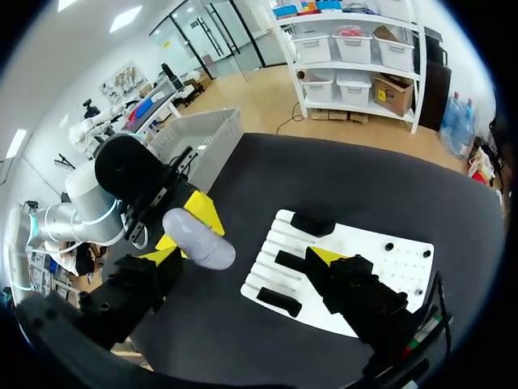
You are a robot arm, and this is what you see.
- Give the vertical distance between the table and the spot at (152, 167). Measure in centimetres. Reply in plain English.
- The spot at (152, 167) is 18.9 cm above the table.
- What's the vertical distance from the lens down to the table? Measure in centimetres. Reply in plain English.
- The camera is 26.8 cm above the table.
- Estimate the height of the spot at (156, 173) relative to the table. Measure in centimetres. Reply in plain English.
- Relative to the table, the height of the spot at (156, 173) is 18.1 cm.
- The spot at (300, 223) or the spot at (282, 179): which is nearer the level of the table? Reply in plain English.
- The one that's lower is the spot at (282, 179).
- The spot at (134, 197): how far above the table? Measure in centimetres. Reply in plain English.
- Relative to the table, the height of the spot at (134, 197) is 18.4 cm.
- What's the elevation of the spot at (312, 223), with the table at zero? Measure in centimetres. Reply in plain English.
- The spot at (312, 223) is 3.3 cm above the table.
